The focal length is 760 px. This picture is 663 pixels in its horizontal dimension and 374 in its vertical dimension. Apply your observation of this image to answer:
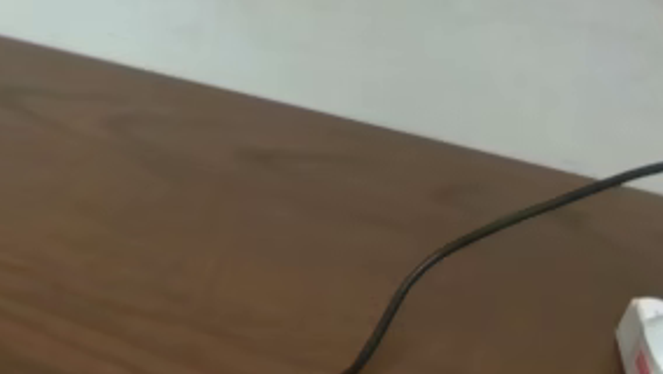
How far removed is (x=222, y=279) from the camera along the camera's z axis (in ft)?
1.335

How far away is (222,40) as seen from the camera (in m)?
0.620

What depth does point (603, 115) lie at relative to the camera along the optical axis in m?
0.594

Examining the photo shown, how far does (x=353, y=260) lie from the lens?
443mm

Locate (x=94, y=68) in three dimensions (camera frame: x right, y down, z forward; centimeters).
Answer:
(-19.6, -9.7, 63.2)

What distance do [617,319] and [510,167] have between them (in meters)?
0.186

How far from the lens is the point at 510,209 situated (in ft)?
1.748

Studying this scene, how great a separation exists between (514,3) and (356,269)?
25.8 cm

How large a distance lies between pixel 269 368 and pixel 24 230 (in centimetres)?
16.8

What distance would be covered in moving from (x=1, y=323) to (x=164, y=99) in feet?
0.937

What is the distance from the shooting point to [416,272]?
433 millimetres

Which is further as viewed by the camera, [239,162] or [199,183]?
[239,162]

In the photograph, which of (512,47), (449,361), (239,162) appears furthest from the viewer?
(512,47)

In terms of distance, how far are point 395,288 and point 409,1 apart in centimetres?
25.4

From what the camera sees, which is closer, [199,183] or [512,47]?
[199,183]

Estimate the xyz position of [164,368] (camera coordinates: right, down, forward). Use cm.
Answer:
(-7.6, 8.2, 34.0)

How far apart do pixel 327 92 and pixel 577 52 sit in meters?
0.195

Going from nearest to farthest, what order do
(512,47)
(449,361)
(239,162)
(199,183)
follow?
(449,361), (199,183), (239,162), (512,47)

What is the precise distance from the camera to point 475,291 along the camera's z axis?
1.421 feet

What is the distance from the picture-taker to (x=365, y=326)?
1.283 feet

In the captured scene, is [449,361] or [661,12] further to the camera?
[661,12]

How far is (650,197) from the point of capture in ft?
1.918

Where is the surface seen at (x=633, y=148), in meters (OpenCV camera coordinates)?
(0.239, -0.030, 0.601)
